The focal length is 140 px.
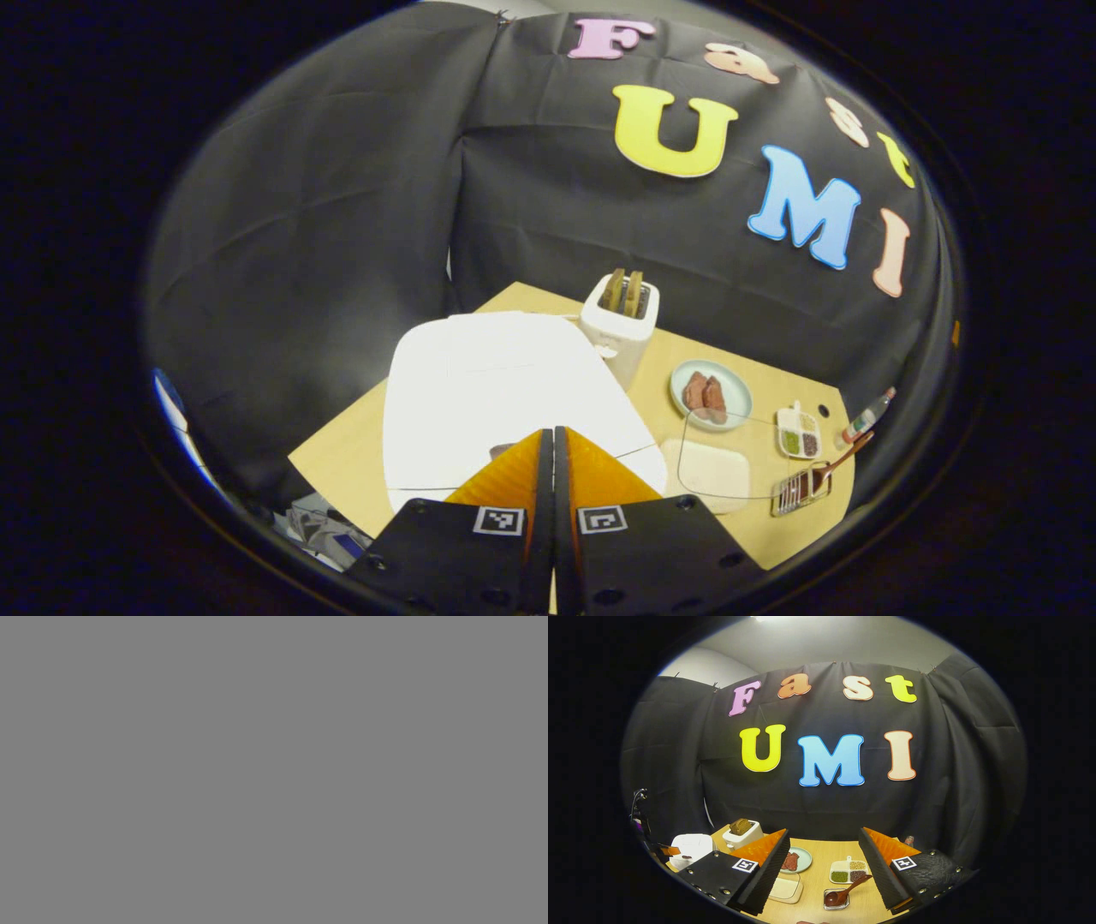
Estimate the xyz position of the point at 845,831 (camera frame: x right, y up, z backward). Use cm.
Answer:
(13.2, -38.7, -71.6)

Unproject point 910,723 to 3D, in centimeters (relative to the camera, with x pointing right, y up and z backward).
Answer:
(51.5, 32.3, -63.8)

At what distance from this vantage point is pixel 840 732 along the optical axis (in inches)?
27.76

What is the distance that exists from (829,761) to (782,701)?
1.756 ft

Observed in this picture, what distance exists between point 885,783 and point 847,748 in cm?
29.2

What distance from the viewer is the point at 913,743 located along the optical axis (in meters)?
0.636

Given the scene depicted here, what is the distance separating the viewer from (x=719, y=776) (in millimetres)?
788

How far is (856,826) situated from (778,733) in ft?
2.475

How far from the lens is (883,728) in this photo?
671 mm

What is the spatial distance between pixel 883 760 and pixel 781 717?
65.4 centimetres

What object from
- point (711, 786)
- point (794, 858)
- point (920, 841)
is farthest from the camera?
point (711, 786)

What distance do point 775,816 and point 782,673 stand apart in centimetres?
114.8

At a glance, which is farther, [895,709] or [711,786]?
[711,786]

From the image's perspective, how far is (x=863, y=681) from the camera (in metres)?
0.677

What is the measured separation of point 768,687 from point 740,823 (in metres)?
0.989

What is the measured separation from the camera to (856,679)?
0.683 m

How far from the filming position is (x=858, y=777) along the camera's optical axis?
2.292 feet

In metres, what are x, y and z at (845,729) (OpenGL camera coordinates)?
(0.124, 0.266, -0.702)

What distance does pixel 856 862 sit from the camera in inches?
18.83

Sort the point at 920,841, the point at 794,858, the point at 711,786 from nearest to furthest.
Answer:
the point at 794,858 < the point at 920,841 < the point at 711,786

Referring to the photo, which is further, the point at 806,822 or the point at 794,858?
the point at 806,822

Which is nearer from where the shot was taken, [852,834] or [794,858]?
[794,858]

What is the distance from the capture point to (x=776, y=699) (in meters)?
0.742
